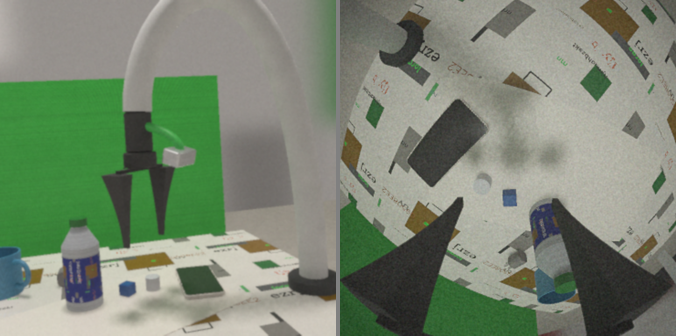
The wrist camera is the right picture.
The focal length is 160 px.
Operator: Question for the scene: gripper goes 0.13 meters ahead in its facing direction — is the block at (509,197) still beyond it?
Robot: no
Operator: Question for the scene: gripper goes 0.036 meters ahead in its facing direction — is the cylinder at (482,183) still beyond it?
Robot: yes
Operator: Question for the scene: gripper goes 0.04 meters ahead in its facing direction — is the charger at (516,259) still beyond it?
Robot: yes
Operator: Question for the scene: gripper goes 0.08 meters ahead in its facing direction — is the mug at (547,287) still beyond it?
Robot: no
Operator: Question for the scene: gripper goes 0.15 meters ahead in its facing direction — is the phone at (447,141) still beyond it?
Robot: no
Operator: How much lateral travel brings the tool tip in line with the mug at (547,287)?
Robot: 8.7 centimeters to the right
